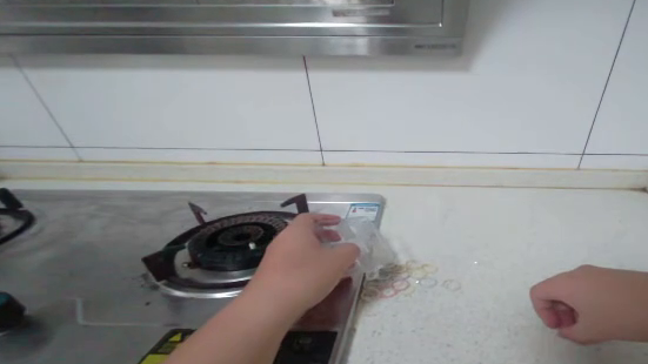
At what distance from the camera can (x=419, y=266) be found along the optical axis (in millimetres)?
409

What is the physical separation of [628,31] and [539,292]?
1.604 ft

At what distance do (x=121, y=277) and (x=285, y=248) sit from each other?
24.8 centimetres

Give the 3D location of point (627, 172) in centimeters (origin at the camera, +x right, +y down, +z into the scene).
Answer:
(51.4, -2.8, 53.0)

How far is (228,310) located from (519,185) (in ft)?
1.804

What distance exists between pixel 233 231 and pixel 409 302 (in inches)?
9.98

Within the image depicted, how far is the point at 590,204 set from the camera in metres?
0.508

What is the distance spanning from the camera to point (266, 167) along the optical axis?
2.385 feet

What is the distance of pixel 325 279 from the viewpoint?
0.288 m

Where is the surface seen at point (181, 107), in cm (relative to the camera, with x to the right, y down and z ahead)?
(-22.1, -15.8, 70.3)

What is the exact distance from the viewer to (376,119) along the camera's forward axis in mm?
624

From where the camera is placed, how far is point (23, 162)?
2.844 ft

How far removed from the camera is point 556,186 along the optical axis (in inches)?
23.05

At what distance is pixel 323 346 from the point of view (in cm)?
30.2

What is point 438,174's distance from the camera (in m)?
0.649

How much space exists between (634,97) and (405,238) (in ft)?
1.477

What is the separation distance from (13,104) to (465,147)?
0.770m

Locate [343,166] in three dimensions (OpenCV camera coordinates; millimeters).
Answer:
(40, -38, 691)
